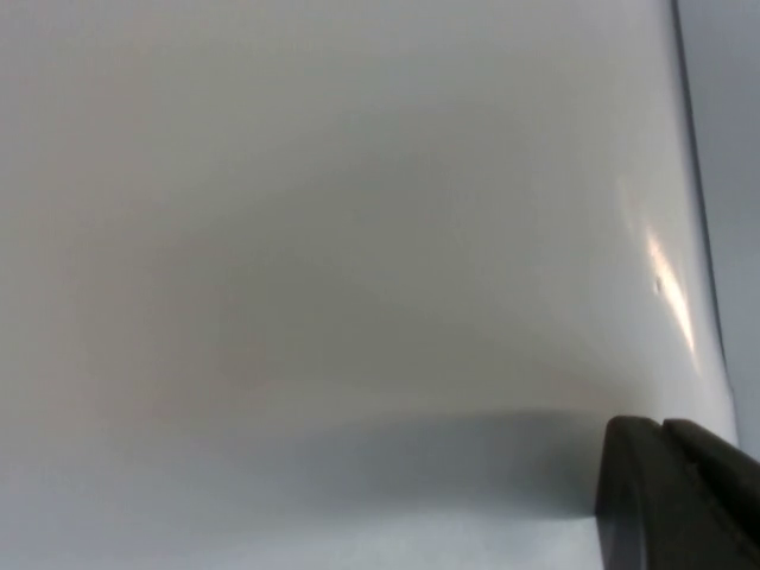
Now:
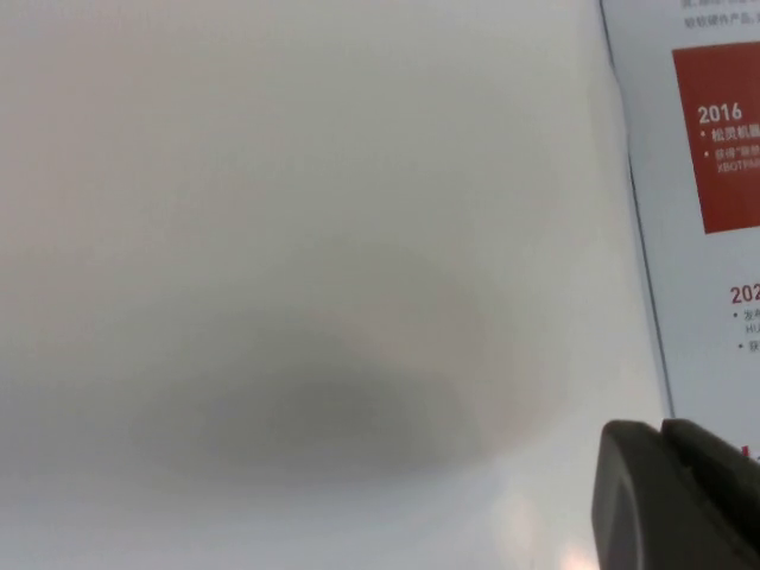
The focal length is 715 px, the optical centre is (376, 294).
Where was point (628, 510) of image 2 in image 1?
on the gripper
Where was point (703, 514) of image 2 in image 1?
on the gripper
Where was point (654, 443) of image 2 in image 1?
on the gripper
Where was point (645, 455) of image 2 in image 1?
on the gripper
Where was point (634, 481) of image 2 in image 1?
on the gripper
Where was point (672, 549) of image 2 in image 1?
on the gripper
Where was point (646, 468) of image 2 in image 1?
on the gripper
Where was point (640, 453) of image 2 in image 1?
on the gripper
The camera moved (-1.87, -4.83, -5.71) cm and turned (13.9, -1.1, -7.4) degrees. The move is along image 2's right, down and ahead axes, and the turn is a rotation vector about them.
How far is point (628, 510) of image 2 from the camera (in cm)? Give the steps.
In image 1: it moves with the camera, so can't triangulate
Depth ≈ 9.5 cm
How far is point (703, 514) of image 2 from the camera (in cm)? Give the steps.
In image 1: it moves with the camera, so can't triangulate
Depth ≈ 8.3 cm
